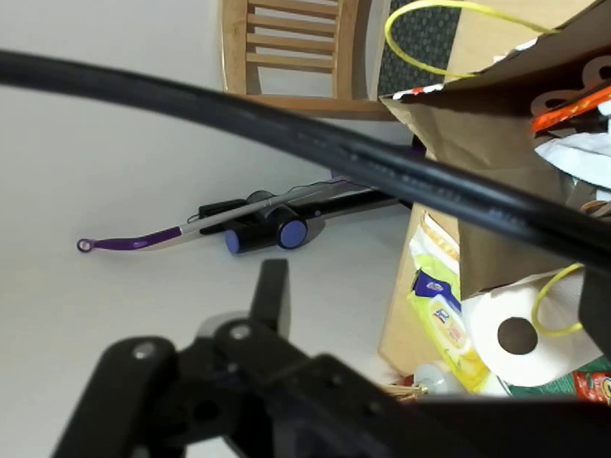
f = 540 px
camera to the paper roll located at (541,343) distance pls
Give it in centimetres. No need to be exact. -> Roughly 50 centimetres
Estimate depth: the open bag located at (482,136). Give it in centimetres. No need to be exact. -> Roughly 49 centimetres
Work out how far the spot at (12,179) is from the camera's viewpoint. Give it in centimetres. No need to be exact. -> Roughly 126 centimetres
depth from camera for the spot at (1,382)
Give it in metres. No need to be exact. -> Roughly 1.00 metres
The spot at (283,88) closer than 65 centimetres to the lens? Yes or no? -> No
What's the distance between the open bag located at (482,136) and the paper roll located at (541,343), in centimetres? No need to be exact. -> Roughly 20 centimetres
